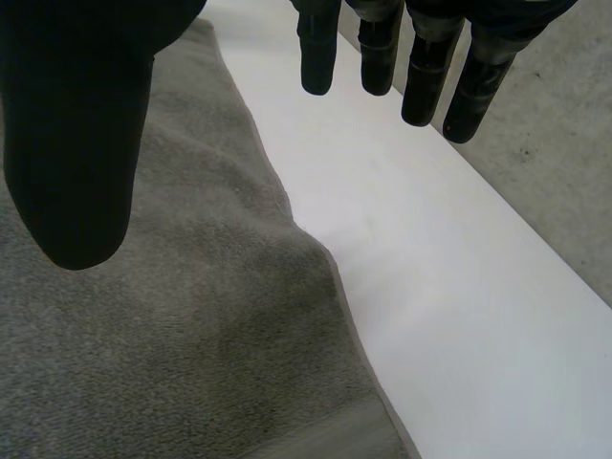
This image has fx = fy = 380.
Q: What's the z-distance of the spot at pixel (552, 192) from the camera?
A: roughly 0.597 metres
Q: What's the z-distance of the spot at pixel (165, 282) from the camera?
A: roughly 0.302 metres
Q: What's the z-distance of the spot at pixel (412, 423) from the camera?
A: roughly 0.322 metres
